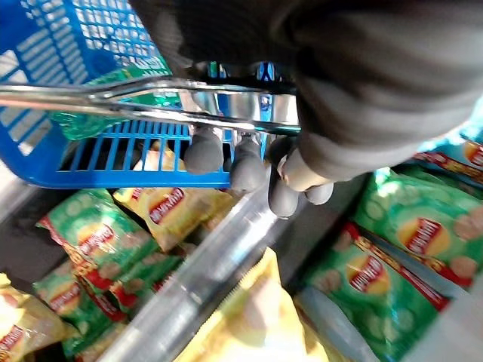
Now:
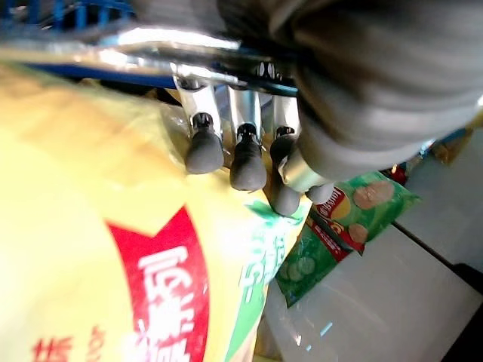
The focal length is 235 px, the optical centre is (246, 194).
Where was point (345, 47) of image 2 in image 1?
on the gripper
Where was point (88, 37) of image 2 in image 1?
moved
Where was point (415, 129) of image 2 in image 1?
on the gripper
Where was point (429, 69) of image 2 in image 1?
on the gripper
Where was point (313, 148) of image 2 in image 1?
on the gripper
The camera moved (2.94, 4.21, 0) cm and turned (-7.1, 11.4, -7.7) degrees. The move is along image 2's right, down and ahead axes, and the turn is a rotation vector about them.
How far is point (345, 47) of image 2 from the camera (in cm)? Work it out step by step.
Same point in image 1: it moves with the camera, so can't triangulate
Estimated depth ≈ 4.9 cm
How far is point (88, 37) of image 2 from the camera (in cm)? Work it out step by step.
Same point in image 1: it moved, so can't triangulate
Estimated depth ≈ 7.4 cm
